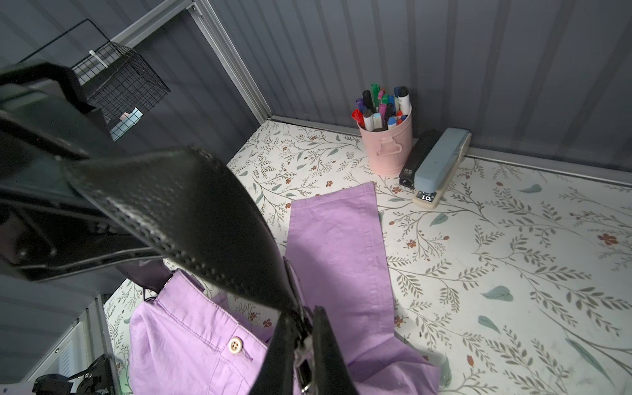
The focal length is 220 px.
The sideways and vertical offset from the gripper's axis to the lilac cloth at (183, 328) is 160mm left and 183mm down.
